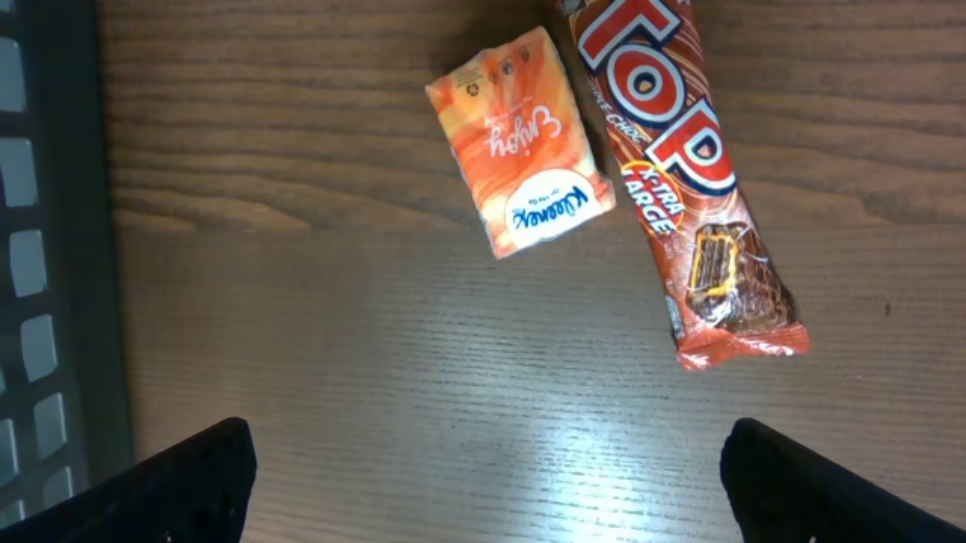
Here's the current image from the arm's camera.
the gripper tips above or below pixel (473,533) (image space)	above
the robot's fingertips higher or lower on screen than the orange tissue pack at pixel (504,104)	lower
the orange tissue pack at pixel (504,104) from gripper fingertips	13.3 centimeters
